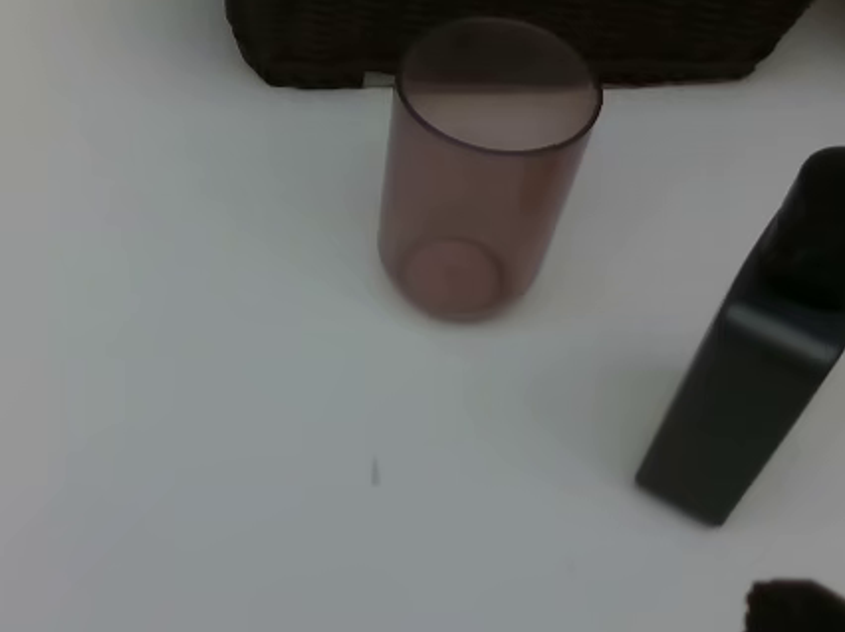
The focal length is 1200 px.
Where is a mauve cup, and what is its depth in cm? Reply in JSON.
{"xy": [496, 104], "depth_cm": 40.8}
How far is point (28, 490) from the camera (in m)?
0.406
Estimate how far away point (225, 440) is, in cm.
42.3
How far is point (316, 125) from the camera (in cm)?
52.0
